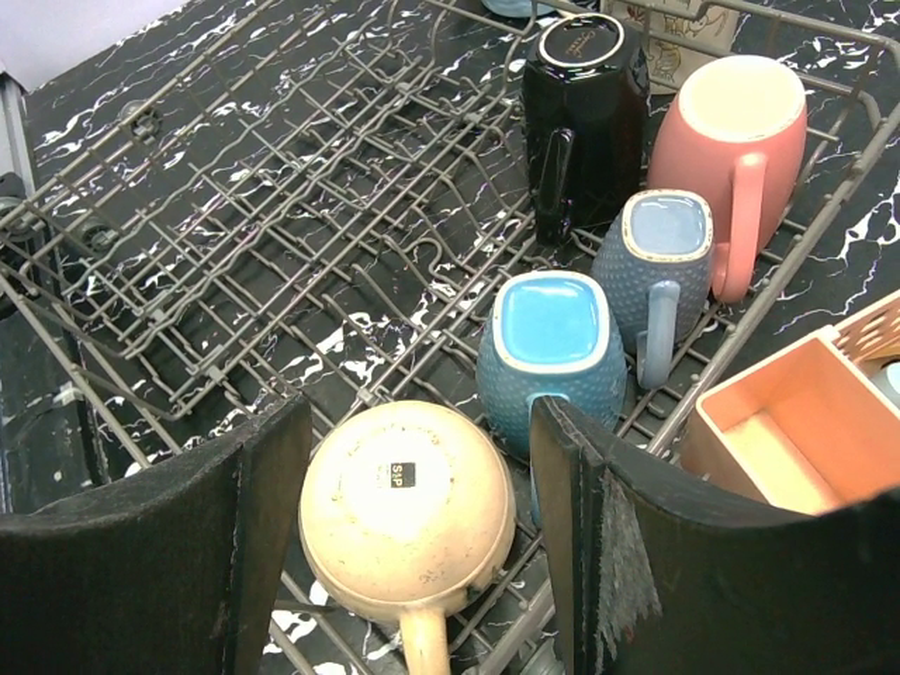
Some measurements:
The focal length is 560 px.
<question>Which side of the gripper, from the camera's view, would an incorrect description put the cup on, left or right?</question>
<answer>left</answer>
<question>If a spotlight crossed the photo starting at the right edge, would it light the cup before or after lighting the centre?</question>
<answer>before</answer>
